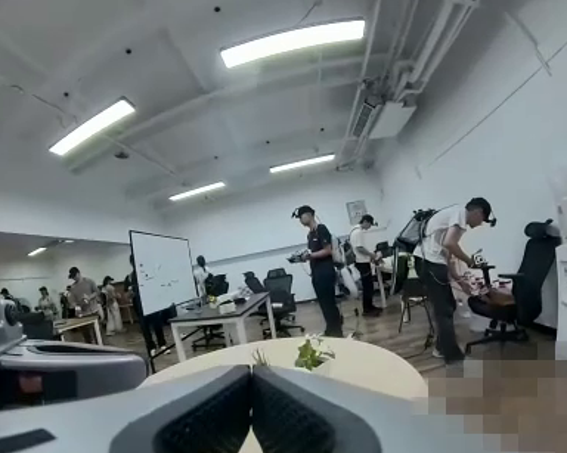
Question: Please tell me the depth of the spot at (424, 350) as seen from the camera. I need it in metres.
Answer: 1.85

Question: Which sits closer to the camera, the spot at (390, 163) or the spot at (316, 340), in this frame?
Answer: spot at (316, 340)

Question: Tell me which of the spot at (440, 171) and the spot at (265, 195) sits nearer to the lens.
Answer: spot at (440, 171)

